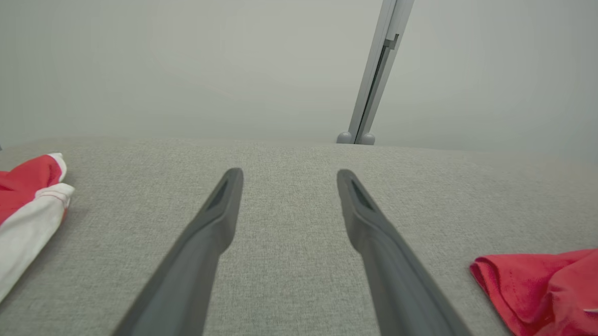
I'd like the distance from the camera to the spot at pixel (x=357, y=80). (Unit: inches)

24.5 inches.

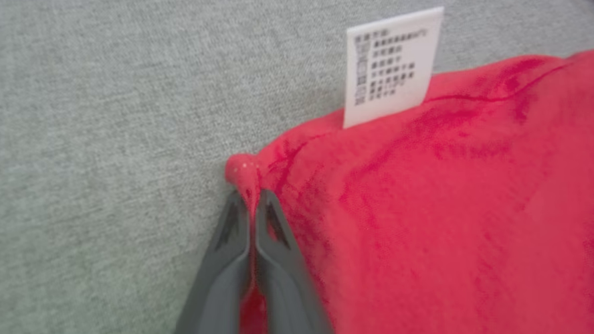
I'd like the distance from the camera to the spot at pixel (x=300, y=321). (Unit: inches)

2.5 inches.

